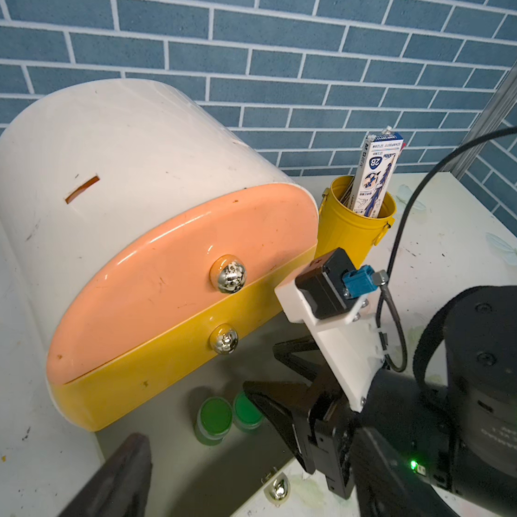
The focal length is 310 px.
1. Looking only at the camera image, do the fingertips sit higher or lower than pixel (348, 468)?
higher
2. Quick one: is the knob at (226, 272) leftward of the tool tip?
yes
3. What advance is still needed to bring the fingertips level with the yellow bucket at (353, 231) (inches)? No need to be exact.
14 inches
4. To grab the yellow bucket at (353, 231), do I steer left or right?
right
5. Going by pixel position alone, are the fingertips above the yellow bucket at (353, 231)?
no
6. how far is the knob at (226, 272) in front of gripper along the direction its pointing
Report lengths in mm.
106 millimetres
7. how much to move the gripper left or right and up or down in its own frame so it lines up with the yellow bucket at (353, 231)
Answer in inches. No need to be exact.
6 inches right; 3 inches down
